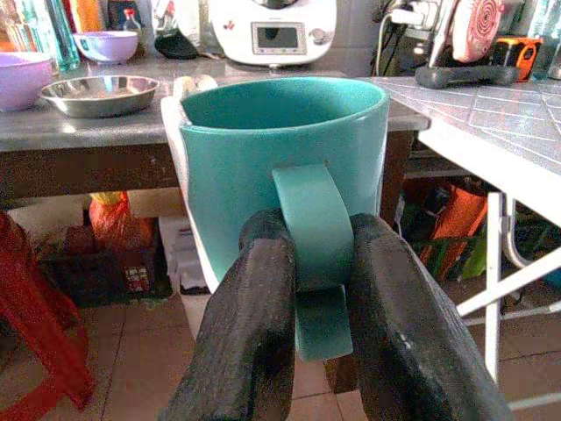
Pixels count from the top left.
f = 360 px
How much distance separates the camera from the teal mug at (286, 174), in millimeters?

91 millimeters

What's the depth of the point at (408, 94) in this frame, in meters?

0.667 meters

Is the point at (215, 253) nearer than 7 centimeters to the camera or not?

no

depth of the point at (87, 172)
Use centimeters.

48.6 centimeters

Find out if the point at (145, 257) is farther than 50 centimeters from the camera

yes

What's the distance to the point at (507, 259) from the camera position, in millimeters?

718 millimeters

